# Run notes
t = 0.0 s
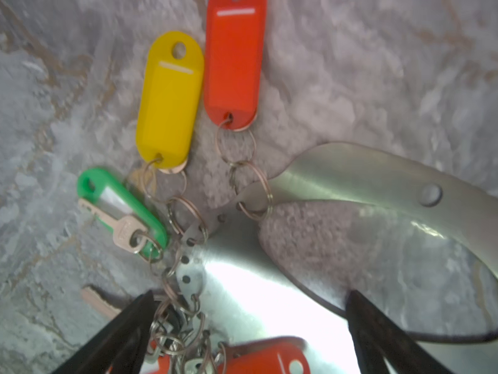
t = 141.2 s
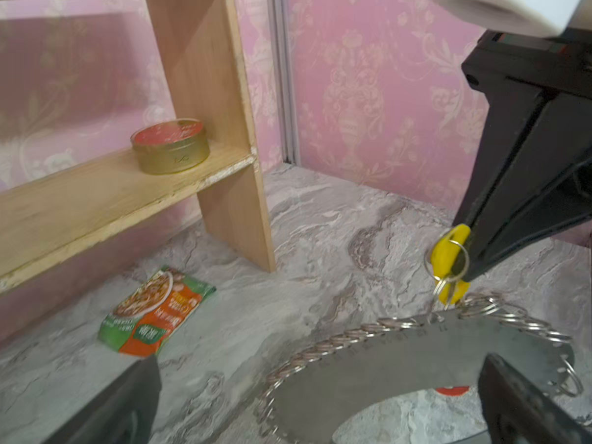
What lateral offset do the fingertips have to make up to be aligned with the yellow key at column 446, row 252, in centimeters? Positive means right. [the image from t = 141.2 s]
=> 5.7
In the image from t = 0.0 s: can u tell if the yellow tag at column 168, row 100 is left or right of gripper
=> left
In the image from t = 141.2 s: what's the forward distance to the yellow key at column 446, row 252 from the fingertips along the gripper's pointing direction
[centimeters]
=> 5.3
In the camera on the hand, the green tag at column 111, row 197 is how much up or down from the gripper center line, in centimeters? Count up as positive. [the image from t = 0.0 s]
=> 3.9
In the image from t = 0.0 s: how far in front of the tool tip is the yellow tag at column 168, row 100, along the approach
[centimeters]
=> 2.5
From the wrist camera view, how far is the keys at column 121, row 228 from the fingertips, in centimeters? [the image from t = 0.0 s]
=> 6.7
